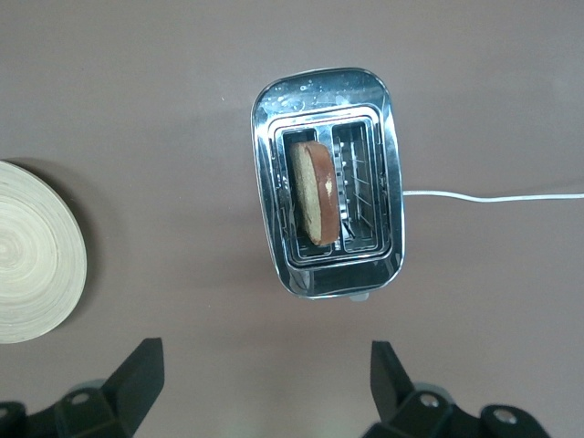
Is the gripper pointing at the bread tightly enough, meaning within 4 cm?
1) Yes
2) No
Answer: 2
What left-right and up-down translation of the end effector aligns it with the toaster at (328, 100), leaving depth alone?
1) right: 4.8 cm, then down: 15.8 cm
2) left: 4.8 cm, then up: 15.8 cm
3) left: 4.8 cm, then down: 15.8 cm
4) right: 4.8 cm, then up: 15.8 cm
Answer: 4
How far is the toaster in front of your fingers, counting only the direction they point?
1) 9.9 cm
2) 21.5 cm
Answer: 2
